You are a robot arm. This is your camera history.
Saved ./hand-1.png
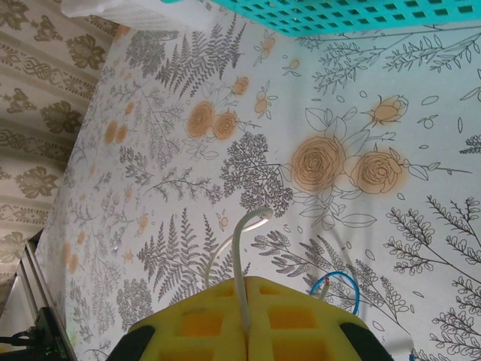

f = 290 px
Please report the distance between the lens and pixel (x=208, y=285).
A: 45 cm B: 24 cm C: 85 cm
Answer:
B
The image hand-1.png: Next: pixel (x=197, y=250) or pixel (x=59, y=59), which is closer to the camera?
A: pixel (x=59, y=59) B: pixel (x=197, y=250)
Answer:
B
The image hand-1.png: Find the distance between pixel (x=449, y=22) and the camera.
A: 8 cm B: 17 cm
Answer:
B
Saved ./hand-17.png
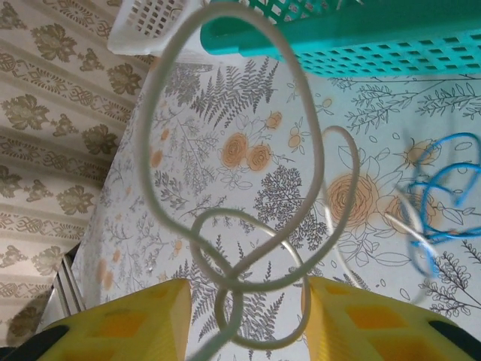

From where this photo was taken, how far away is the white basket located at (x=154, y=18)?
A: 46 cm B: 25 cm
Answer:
A
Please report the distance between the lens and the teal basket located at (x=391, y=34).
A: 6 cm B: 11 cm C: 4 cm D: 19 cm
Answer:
B
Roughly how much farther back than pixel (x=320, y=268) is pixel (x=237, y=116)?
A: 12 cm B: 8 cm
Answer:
A
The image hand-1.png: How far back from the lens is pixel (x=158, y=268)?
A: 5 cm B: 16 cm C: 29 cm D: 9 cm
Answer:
C
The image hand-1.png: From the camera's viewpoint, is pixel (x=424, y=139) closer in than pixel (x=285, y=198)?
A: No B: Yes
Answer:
B
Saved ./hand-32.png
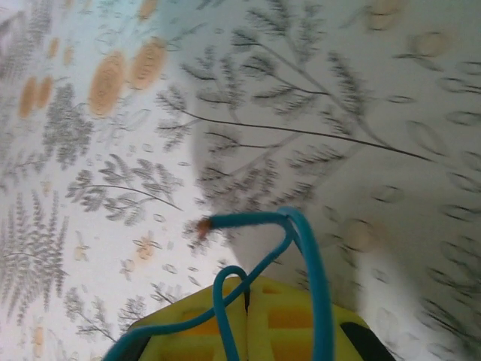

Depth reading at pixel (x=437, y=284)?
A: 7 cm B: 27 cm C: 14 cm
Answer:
A
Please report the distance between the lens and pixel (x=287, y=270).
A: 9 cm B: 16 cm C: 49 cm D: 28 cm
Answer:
A
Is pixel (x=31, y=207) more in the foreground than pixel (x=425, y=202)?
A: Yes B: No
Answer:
B
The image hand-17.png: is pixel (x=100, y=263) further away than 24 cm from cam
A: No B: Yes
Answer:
B
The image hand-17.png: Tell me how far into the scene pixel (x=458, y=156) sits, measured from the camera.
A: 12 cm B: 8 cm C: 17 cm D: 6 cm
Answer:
C
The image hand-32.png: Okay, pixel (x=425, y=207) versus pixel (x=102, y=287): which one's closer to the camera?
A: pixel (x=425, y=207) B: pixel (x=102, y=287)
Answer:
A
